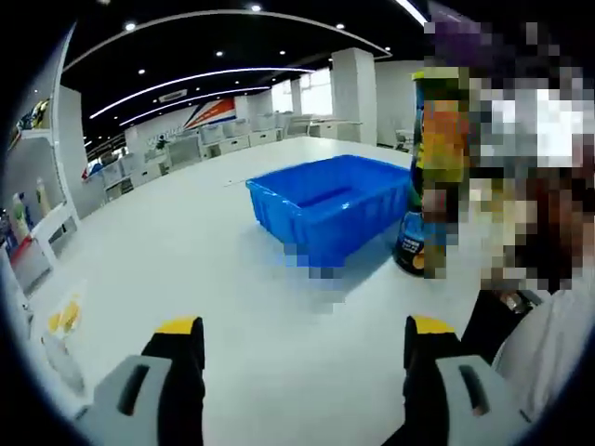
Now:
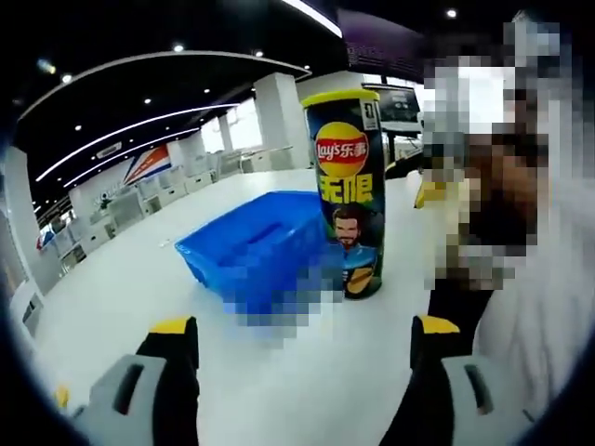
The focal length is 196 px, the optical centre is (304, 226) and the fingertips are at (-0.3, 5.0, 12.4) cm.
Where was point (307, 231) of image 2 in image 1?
[384, 199]
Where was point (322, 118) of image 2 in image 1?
[426, 93]
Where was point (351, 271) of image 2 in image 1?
[422, 245]
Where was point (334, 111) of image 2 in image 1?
[442, 89]
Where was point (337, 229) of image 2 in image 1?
[423, 198]
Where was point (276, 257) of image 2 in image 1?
[355, 213]
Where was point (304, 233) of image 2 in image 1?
[382, 200]
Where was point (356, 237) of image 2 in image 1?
[438, 211]
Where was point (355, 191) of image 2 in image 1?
[449, 166]
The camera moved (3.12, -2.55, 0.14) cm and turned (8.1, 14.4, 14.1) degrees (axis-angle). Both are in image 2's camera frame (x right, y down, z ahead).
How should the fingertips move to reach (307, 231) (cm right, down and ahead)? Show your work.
In image 1: (384, 199)
Lens distortion: too large to triangulate
Estimated depth ≈ 25.4 cm
Right of the camera = (x − centre x) × depth ÷ focal length = (307 − 304) × 25.4 ÷ 196 = 0.4 cm
Down from the camera = (y − centre y) × depth ÷ focal length = (231 − 226) × 25.4 ÷ 196 = 0.6 cm
From the fingertips = (right, down, depth) − fingertips = (0.4, 0.6, 25.4) − (-0.3, 5.0, 12.4) = (0.7, -4.4, 13.0) cm
Between the fingers? no
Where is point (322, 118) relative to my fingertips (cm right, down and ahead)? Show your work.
In image 1: (426, 93)
Lens distortion: too large to triangulate
Estimated depth ≈ 14.1 cm
Right of the camera ≈ 1.4 cm
Down from the camera ≈ -8.7 cm
From the fingertips = (right, down, depth) − fingertips = (1.4, -8.7, 14.1) − (-0.3, 5.0, 12.4) = (1.7, -13.7, 1.7) cm
Between the fingers? no
